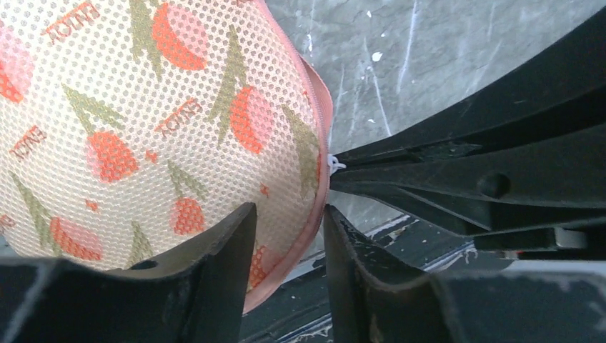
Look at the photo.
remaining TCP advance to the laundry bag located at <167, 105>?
2.1 cm
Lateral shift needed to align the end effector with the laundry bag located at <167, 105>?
left: 5.0 cm
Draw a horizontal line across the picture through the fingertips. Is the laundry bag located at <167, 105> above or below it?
above
